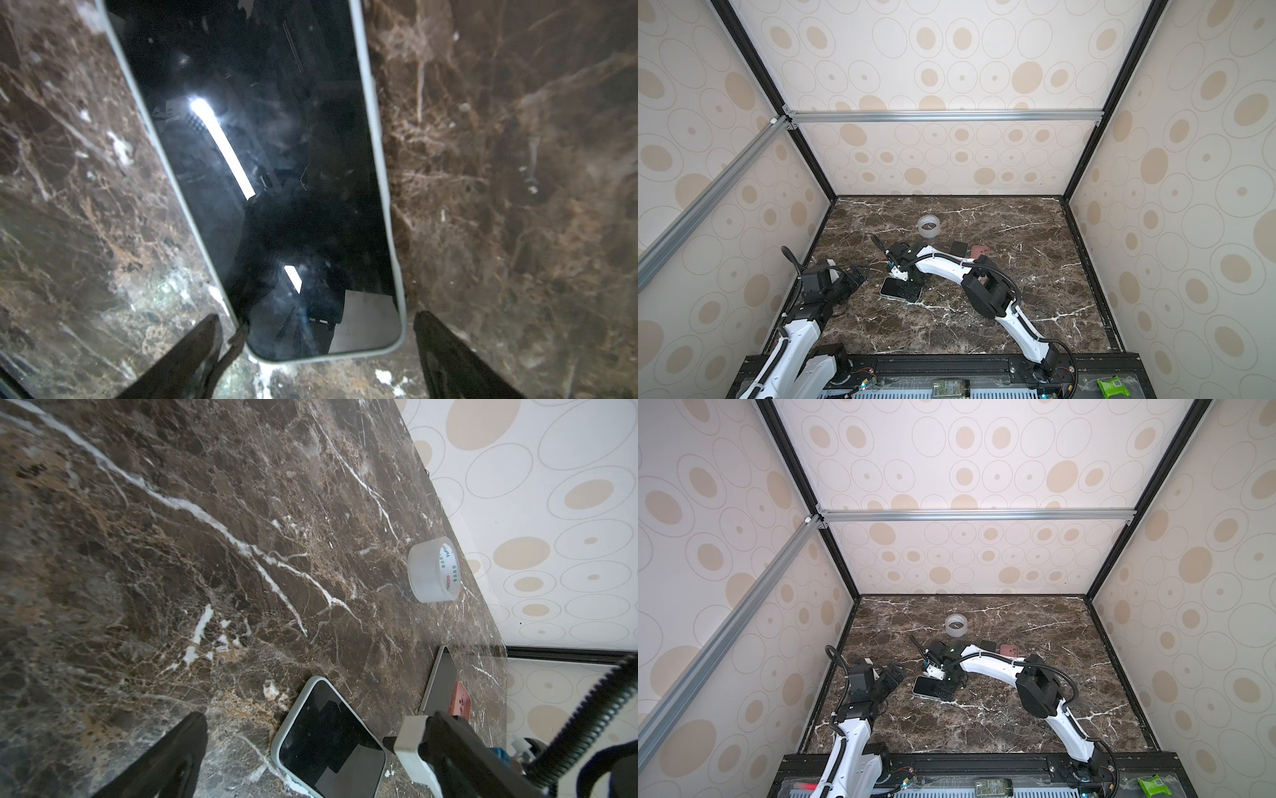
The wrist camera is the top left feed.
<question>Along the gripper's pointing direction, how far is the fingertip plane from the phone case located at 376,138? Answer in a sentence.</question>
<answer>Along the tool axis, the phone case located at 376,138 sits beyond the tool tip by 0.009 m.</answer>
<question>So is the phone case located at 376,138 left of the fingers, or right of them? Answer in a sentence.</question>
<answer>To bring the tool in line with the phone case located at 376,138, nudge it right.</answer>
